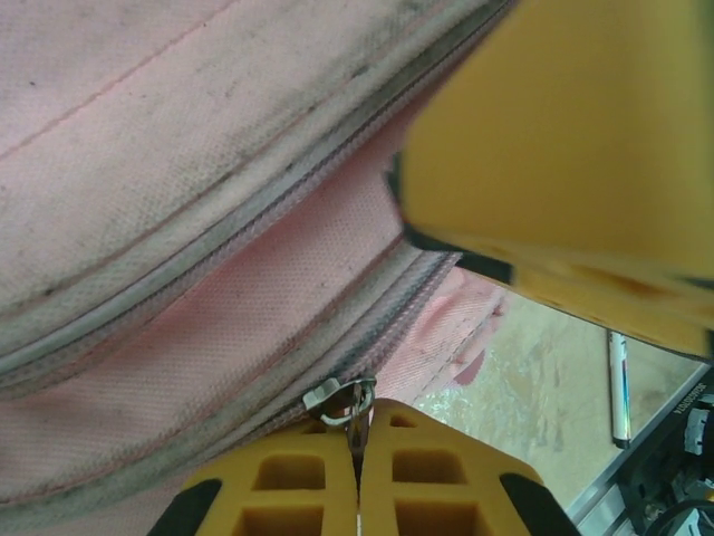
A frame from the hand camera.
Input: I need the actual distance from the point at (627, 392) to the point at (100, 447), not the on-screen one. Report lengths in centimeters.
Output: approx 34.3 cm
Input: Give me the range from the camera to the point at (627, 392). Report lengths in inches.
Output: Looks like 12.2 in.
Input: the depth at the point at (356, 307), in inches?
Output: Approximately 3.3 in.
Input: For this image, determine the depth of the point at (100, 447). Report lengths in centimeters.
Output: It's about 7.4 cm away.
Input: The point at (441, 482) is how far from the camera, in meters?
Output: Close to 0.073 m.
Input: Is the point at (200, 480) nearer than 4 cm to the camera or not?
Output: Nope.
